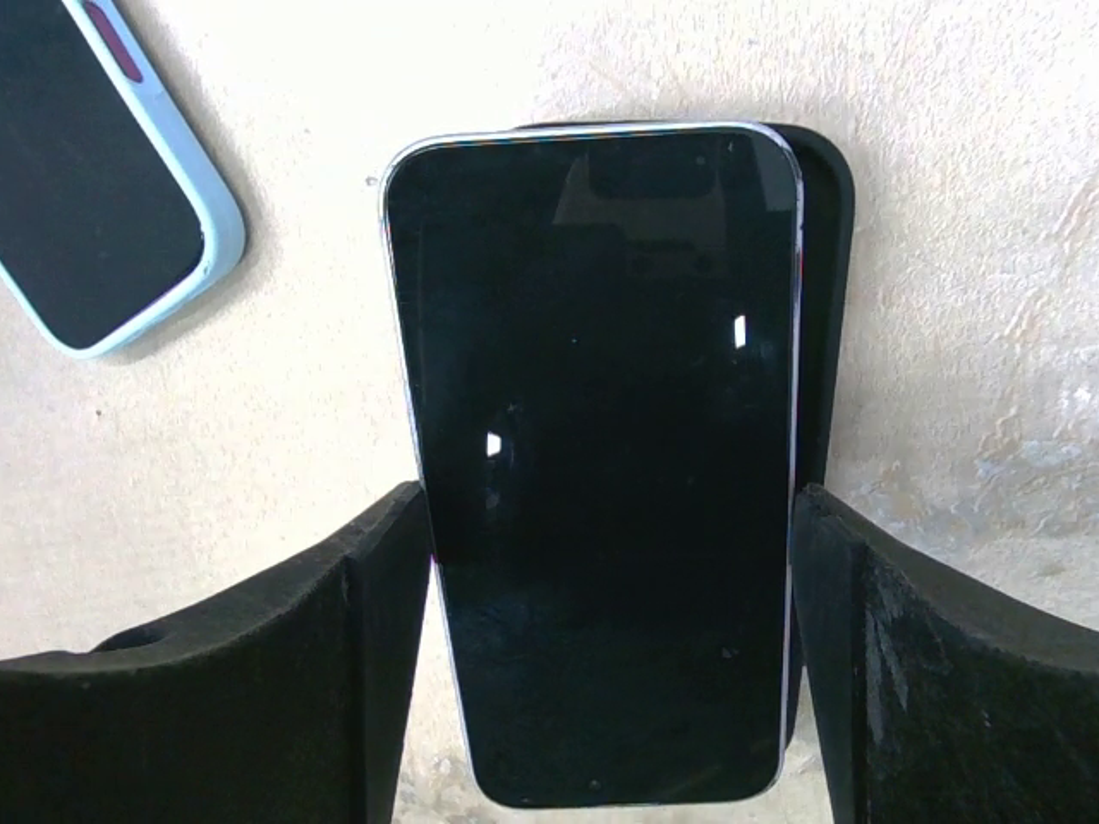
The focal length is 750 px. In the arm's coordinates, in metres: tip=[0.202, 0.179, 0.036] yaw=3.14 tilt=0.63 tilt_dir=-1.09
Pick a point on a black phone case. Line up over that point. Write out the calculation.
Black phone case: at (826, 277)
Where the gripper would land: (613, 500)
Error right in the image: about 0.036 m
Error up in the image: about 0.043 m
Image right, in the arm's axes = (cos(yaw), sin(yaw)) = (cos(3.14), sin(3.14)) = (-1.000, 0.002)
Image up, in the arm's axes = (-sin(yaw), cos(yaw)) = (-0.002, -1.000)
Move = error right * image right + error up * image up = 0.036 * (-1.000, 0.002) + 0.043 * (-0.002, -1.000) = (-0.036, -0.043) m
Target = tip + move = (0.202, 0.179) + (-0.036, -0.043) = (0.166, 0.136) m
Distance to move = sqrt((-0.036)^2 + (-0.043)^2) = 0.056 m
Lined up already (within 0.02 m)? 0.056 >= 0.02, so no
